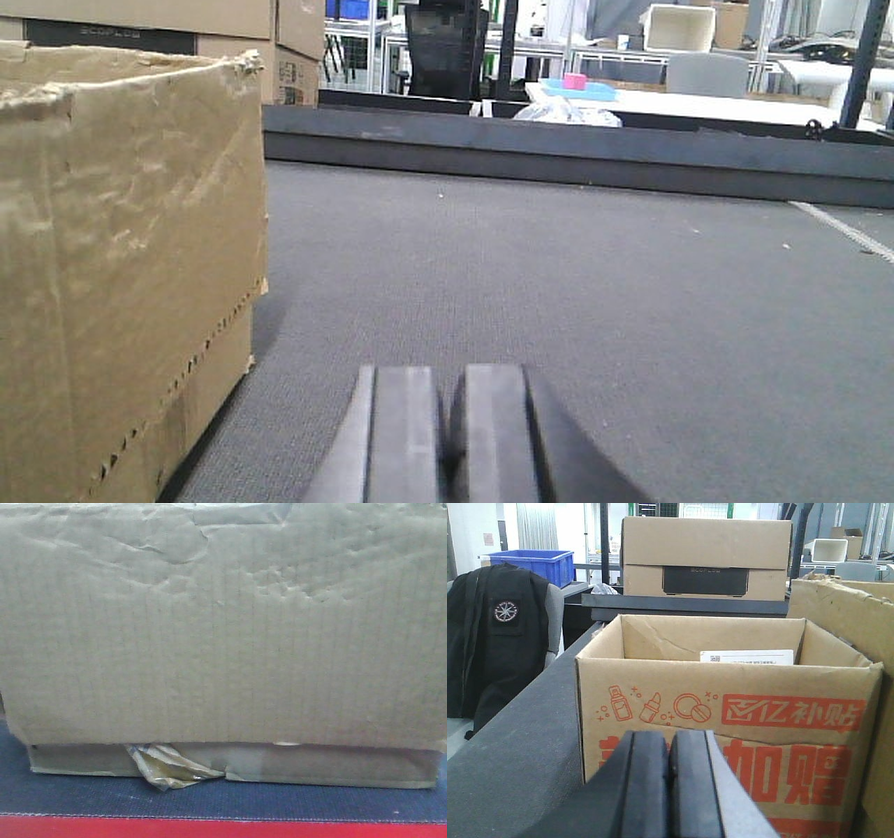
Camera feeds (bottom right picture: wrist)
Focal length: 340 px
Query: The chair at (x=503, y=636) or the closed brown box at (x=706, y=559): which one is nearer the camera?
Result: The closed brown box
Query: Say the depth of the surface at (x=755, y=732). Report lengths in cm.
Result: 23.6 cm
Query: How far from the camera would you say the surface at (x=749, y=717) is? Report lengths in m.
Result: 0.233 m
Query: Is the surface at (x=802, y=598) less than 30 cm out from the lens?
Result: No
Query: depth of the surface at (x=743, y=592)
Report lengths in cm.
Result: 92.8 cm
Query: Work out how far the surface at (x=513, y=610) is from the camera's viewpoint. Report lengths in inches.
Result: 46.7 in
